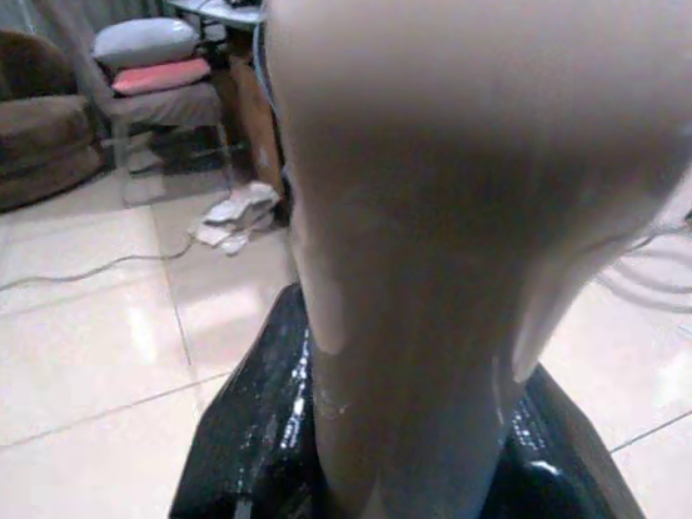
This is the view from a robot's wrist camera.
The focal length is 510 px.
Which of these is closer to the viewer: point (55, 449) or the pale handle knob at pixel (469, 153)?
the pale handle knob at pixel (469, 153)
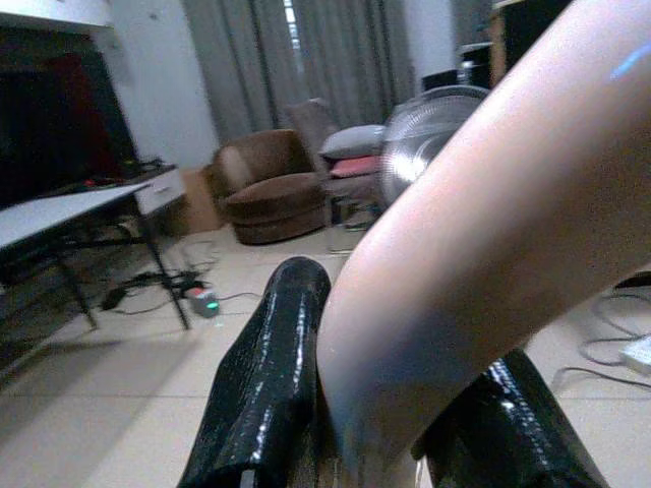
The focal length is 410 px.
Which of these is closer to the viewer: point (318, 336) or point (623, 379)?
point (318, 336)
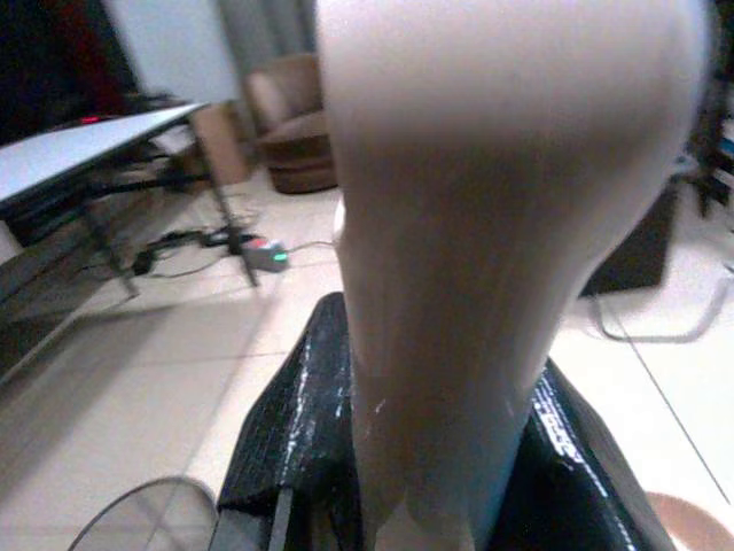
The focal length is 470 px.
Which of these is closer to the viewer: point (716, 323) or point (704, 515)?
point (704, 515)
